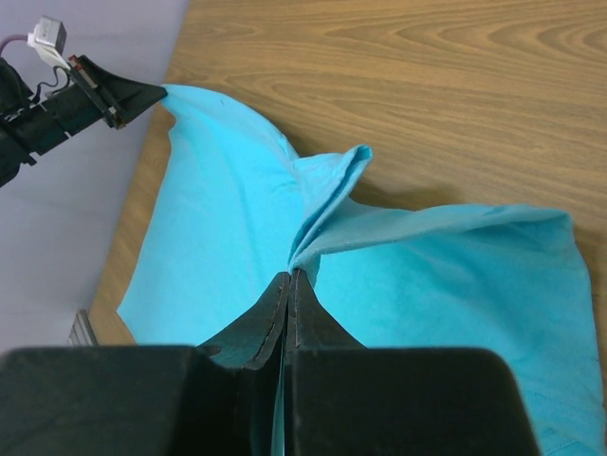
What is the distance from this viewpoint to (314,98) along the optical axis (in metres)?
0.411

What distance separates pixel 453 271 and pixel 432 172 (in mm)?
82

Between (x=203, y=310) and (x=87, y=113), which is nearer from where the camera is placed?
(x=203, y=310)

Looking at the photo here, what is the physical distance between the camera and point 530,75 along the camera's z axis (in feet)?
0.858

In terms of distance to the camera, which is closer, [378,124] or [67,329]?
[378,124]

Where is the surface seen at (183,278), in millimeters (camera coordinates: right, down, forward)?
(-176, 69, 540)

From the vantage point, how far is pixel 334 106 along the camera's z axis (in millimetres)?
388

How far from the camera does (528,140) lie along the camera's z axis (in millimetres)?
256

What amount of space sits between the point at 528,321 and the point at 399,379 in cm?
24.5

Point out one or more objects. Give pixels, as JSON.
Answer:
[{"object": "shirt", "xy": [327, 204]}]

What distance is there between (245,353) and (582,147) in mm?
259

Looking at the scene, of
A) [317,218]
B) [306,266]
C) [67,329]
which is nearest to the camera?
[306,266]

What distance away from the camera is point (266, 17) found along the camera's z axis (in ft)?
1.639

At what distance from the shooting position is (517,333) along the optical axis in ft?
0.775

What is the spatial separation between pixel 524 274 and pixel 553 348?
4.7cm

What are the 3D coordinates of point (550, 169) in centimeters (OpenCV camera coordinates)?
(16.1, -4.0, 24.4)

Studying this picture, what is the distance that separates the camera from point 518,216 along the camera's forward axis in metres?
0.229

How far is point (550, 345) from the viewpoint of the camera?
0.224 metres
